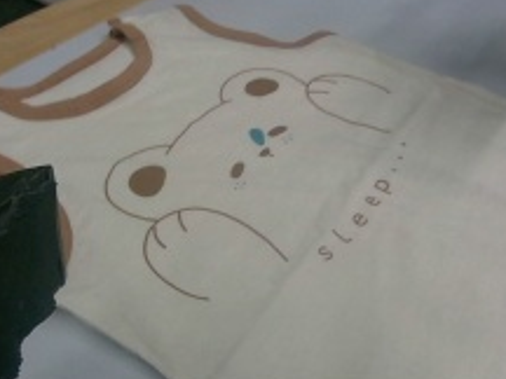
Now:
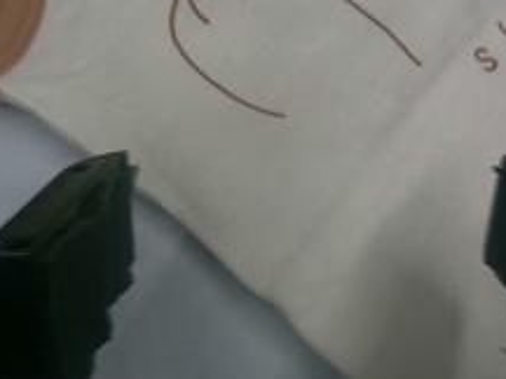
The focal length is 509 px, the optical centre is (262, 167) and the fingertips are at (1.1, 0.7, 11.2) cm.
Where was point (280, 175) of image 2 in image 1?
[206, 333]
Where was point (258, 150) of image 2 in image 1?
[194, 320]
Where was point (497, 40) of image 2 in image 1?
[332, 240]
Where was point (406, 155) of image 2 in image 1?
[278, 315]
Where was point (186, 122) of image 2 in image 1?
[153, 308]
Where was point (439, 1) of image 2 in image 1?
[299, 220]
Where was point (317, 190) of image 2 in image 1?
[225, 340]
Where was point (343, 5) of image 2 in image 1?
[243, 228]
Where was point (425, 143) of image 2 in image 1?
[289, 307]
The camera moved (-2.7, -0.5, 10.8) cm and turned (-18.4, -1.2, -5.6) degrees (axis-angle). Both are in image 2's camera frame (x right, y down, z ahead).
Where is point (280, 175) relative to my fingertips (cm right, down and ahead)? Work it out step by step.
In image 1: (206, 333)
Lens distortion: small
Corrected for the turn = (206, 333) rotated by (18.4, 1.2, 5.6) degrees = (212, 159)
Parallax in x = 212 - 280 = -68 px
Pixels from centre = 212 - 262 = -50 px
Depth = (focal length × move right - pixels from centre × move ahead) / parallax = (509 × (-2.7) - (-50) × 10.8) / (-68) = (-1374.3 - (-540)) / (-68) = -834.3 / (-68) = 12.3 cm
Right of the camera = (x - centre x) × depth / focal length = (280 - 262) × 12.3 / 509 = 0.4 cm
Down from the camera = (y - centre y) × depth / focal length = (175 - 167) × 12.3 / 509 = 0.2 cm
From the fingertips = (right, down, depth) - fingertips = (0.4, 0.2, 12.3) - (1.1, 0.7, 11.2) = (-0.7, -0.5, 1.1) cm
Would the fingertips close on that exact spot? maybe
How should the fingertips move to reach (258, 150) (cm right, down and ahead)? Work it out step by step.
In image 1: (194, 320)
Lens distortion: small
Corrected for the turn = (194, 320) rotated by (18.4, 1.2, 5.6) degrees = (201, 146)
Parallax in x = 201 - 258 = -57 px
Pixels from centre = 201 - 262 = -61 px
Depth = (focal length × move right - pixels from centre × move ahead) / parallax = (509 × (-2.7) - (-61) × 10.8) / (-57) = (-1374.3 - (-658.8)) / (-57) = -715.5 / (-57) = 12.6 cm
Right of the camera = (x - centre x) × depth / focal length = (258 - 262) × 12.6 / 509 = -0.1 cm
Down from the camera = (y - centre y) × depth / focal length = (150 - 167) × 12.6 / 509 = -0.4 cm
From the fingertips = (right, down, depth) - fingertips = (-0.1, -0.4, 12.6) - (1.1, 0.7, 11.2) = (-1.2, -1.1, 1.4) cm
Would the fingertips close on that exact spot? no
